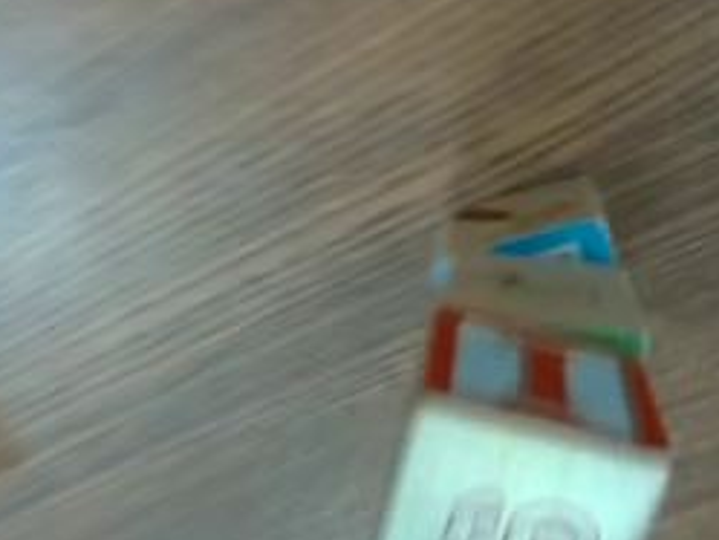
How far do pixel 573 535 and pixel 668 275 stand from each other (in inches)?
3.64

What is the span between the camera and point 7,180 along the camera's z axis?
7.83 inches

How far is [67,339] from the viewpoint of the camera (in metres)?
0.21

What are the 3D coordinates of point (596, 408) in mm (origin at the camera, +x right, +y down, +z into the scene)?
(27, 16, 106)

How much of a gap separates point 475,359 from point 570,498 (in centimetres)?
2.0

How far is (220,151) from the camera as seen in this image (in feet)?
0.62

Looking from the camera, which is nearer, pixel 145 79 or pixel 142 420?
pixel 145 79

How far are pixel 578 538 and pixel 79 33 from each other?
13.7 cm

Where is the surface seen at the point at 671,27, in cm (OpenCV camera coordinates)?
(5.7, -4.4, 16.8)

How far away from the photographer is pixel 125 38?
185 mm

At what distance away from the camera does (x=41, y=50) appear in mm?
188

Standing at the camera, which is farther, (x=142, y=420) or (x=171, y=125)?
(x=142, y=420)

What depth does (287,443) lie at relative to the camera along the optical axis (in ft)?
0.69

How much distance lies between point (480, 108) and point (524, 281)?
4.9cm

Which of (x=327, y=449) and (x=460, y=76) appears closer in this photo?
(x=460, y=76)

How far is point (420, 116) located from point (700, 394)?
8.2 centimetres

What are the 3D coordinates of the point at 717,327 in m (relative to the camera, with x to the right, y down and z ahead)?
(0.073, 0.012, 0.186)

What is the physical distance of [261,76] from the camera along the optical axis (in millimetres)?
183

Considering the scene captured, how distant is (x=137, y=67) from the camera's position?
0.19m

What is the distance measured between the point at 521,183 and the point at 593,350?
0.221ft

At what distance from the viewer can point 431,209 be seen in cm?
18.7
